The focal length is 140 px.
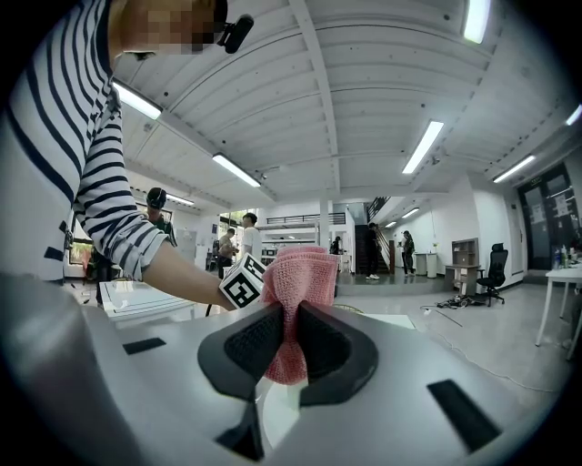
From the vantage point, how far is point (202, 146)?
1.690 meters

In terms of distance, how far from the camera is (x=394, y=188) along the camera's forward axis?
2990mm

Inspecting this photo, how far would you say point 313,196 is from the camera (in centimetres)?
374.7

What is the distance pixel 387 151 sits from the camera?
1919 millimetres

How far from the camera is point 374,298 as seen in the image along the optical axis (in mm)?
2811

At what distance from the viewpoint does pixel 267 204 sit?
420.6 cm

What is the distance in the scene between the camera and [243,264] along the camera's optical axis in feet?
0.768

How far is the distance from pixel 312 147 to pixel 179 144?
228.1cm

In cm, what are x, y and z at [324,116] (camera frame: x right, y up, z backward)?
(41.2, 154.1, -145.3)

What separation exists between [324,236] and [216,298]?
11.422 feet

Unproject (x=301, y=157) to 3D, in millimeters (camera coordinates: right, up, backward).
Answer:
(162, 1419, -2348)

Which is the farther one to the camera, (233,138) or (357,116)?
(233,138)

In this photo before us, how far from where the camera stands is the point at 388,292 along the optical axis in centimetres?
283.4

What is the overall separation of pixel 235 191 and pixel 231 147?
1819 millimetres

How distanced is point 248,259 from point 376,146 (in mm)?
2680

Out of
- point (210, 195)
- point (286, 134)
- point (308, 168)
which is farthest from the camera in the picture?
point (210, 195)

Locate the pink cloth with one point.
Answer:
[296,296]

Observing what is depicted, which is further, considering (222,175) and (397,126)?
(222,175)
